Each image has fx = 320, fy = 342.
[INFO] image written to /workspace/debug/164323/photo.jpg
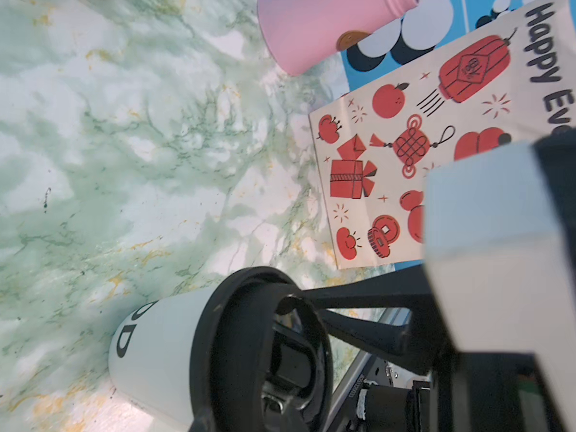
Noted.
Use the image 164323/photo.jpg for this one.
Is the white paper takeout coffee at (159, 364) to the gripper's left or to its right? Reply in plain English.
To reach the white paper takeout coffee at (159, 364), the hand has to go left.
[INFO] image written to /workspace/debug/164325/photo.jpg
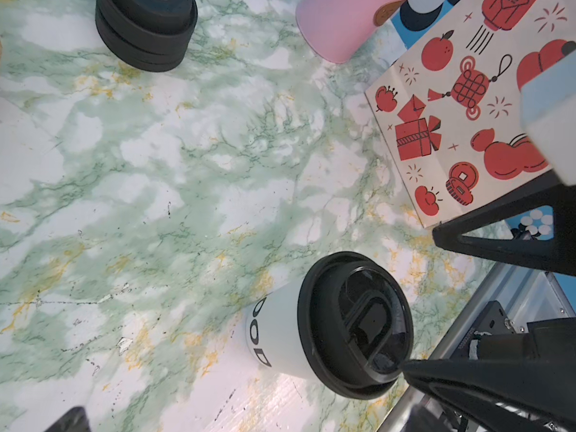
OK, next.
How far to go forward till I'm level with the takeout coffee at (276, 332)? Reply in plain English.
The approach depth from the fingertips to the takeout coffee at (276, 332) is about 11.8cm.
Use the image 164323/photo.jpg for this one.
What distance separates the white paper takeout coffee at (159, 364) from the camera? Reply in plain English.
The range from the camera to the white paper takeout coffee at (159, 364) is 15.7cm.
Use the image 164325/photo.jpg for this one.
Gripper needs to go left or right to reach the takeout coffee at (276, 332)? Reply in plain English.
To line up with the takeout coffee at (276, 332), the gripper must shift right.
